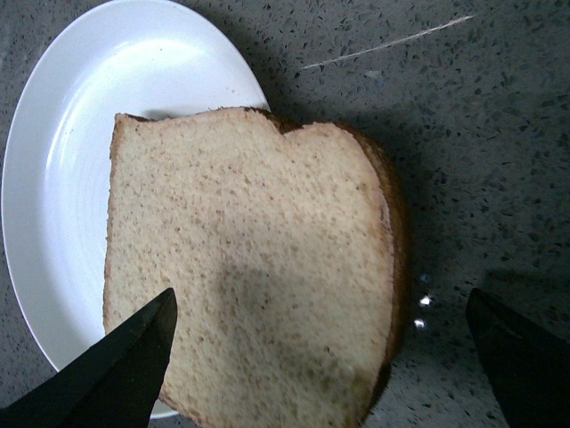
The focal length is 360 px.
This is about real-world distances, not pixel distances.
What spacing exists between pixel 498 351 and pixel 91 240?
193 mm

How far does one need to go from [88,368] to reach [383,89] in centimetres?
11.6

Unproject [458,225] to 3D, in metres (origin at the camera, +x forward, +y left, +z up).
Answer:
(0.112, -0.055, -0.002)

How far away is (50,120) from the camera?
0.196 m

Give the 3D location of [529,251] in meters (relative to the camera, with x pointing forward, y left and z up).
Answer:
(0.103, -0.072, -0.010)

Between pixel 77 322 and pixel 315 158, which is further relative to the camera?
pixel 77 322

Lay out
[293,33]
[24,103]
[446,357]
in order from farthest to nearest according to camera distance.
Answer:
[24,103], [293,33], [446,357]

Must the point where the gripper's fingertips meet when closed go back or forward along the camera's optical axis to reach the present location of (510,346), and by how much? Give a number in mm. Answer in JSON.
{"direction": "back", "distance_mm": 18}

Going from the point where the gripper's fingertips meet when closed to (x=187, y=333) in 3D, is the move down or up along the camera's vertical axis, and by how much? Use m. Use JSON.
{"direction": "down", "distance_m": 0.019}

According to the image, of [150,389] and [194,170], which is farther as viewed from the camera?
[194,170]

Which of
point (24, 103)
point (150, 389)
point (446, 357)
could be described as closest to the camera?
point (150, 389)

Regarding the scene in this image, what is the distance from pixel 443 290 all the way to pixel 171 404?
0.104 meters

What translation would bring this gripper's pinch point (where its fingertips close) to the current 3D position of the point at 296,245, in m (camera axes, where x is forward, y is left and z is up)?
(0.001, 0.005, 0.015)

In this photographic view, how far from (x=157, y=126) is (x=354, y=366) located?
10.9 cm

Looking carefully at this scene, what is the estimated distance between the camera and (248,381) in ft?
0.360

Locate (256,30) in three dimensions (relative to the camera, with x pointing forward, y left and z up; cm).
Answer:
(14.7, 1.2, 7.8)

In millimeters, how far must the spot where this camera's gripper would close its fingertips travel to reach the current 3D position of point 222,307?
34

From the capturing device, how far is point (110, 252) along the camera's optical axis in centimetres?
15.7

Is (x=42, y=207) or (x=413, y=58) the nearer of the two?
(x=413, y=58)

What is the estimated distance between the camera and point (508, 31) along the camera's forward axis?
0.343ft

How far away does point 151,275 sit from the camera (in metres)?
0.138

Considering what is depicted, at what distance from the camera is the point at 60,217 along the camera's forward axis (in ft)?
0.672

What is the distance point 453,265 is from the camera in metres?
0.113

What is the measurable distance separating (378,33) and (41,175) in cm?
19.7

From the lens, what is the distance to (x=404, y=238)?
0.091 meters

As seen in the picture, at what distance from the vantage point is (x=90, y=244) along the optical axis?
194 millimetres
